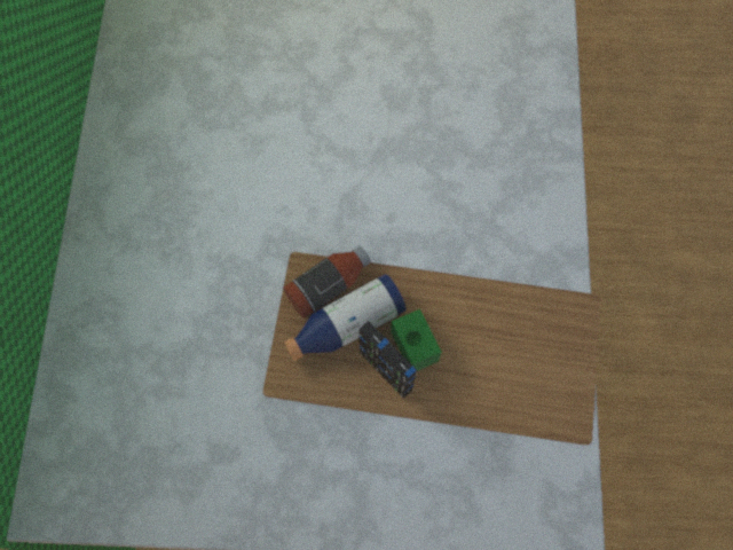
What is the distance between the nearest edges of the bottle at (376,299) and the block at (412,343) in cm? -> Approx. 0.9 centimeters
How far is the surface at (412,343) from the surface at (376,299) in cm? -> Approx. 7.8 centimeters
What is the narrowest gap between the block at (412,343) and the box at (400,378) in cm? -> Approx. 1.5 centimeters
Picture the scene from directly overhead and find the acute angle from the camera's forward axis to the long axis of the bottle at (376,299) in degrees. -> Approx. 60°
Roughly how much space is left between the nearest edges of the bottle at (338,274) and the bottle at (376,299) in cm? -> Approx. 0.5 centimeters
